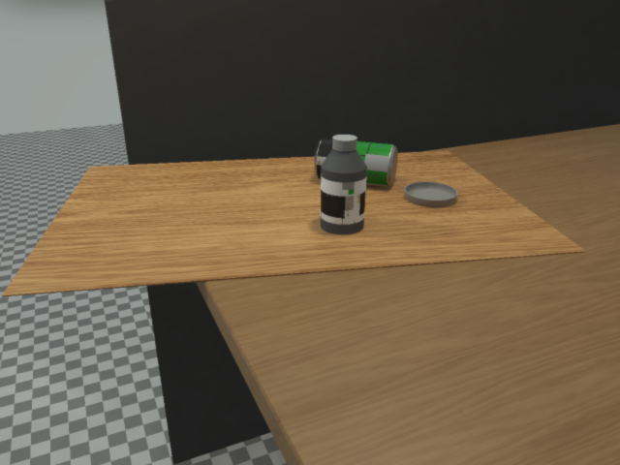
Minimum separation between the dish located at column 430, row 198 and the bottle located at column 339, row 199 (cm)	10.2 cm
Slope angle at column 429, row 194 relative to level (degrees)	5°
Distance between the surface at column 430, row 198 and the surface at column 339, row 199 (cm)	19.3 cm
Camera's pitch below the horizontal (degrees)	25°
